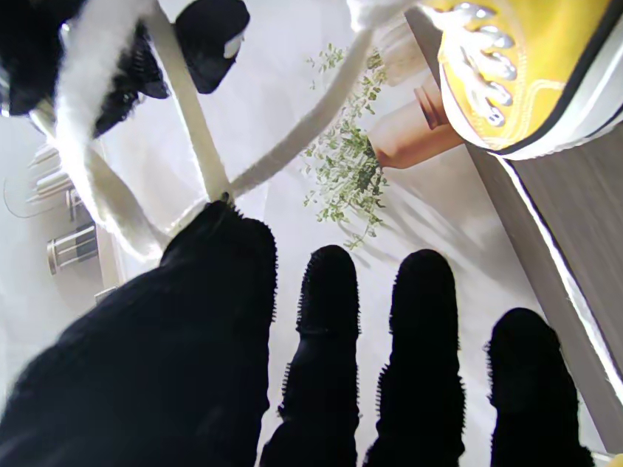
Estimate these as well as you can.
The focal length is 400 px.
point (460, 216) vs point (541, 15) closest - point (541, 15)
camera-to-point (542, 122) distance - 140 millimeters
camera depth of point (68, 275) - 631 millimeters
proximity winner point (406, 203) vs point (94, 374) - point (94, 374)
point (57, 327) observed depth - 618 millimeters
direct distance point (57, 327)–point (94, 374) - 681 millimeters
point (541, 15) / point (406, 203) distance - 405 millimeters
